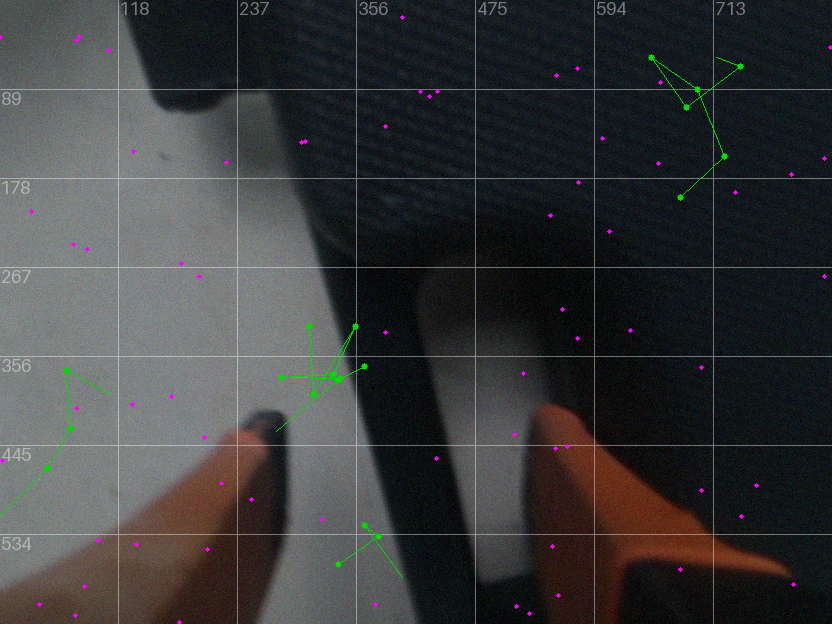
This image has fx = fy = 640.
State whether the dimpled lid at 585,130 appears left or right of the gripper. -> right
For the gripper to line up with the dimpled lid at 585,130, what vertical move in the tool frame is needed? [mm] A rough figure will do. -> up 61
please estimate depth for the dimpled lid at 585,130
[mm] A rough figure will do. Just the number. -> 91
